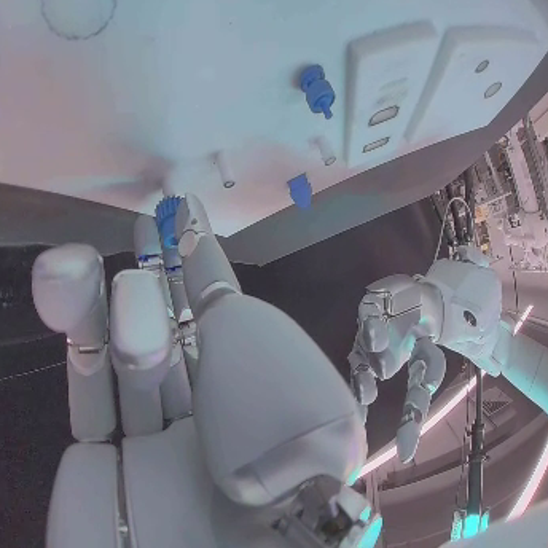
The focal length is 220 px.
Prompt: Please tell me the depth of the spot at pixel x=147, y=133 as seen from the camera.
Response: 0.083 metres from the camera.

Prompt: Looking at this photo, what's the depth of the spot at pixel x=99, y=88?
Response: Depth: 0.051 metres.

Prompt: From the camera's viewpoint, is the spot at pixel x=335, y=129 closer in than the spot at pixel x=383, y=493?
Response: yes

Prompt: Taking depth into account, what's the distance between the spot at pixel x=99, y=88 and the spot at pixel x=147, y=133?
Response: ~0.033 metres

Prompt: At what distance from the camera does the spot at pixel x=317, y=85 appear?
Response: I'd estimate 0.094 metres.

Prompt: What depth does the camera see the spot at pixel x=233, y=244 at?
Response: Approximately 0.340 metres.

